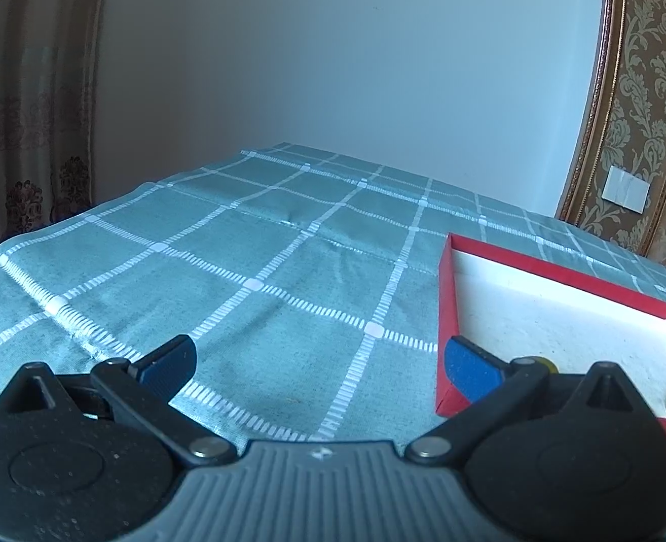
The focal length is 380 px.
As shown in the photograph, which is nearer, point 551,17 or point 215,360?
point 215,360

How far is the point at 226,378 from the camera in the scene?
0.601 ft

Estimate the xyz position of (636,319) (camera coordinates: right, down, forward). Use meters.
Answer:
(0.325, 0.058, 0.304)

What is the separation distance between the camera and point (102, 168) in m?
0.86

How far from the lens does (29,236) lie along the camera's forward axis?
0.24 meters

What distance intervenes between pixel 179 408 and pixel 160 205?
24.9 cm

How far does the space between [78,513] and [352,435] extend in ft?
0.48

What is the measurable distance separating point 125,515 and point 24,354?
0.18 metres

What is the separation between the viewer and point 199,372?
0.18 m

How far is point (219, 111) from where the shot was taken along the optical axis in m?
0.81

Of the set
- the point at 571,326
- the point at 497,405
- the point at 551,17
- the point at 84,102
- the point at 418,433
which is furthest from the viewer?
the point at 84,102

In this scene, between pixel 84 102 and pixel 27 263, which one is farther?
pixel 84 102

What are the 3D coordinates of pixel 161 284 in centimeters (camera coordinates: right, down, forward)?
(-11.6, 1.1, 23.8)

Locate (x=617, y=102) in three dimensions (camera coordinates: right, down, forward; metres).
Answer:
(0.703, -0.394, 0.657)

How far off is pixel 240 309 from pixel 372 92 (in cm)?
69.8

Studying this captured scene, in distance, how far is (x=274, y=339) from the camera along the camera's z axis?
0.22 metres

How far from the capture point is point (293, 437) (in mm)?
160

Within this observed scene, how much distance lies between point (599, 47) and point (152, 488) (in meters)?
1.01

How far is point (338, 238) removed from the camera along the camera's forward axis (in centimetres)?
35.6

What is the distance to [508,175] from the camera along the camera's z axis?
82.7 centimetres

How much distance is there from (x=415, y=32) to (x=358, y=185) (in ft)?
1.52

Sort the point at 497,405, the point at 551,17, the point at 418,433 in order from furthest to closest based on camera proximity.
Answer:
the point at 551,17 → the point at 418,433 → the point at 497,405

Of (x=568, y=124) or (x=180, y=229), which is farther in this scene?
(x=568, y=124)
